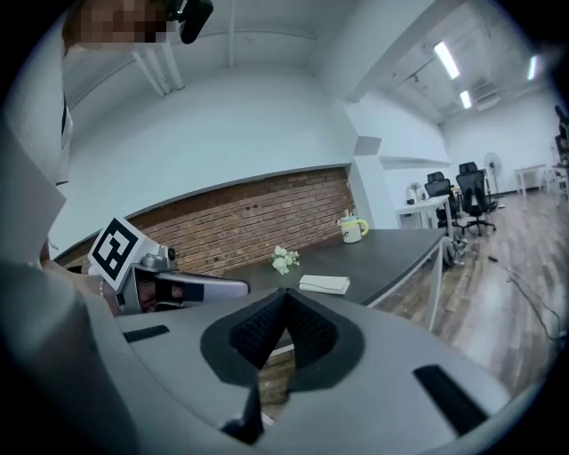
closest to cam between the point at (x=204, y=284) and the point at (x=292, y=192)?
Answer:
the point at (x=204, y=284)
In this picture, how far from the camera is the point at (x=355, y=195)? Roughly is fine.
Answer:
1.4 m
What's the z-distance of the point at (x=196, y=122) from the camera? Roughly is fine.
Answer:
0.9 m
Estimate how far from the lens the point at (x=335, y=148) is. Roughly is fine.
Answer:
1.2 m
How much distance separates the camera from the point at (x=283, y=210)? Roughly is fine.
Answer:
1.2 m
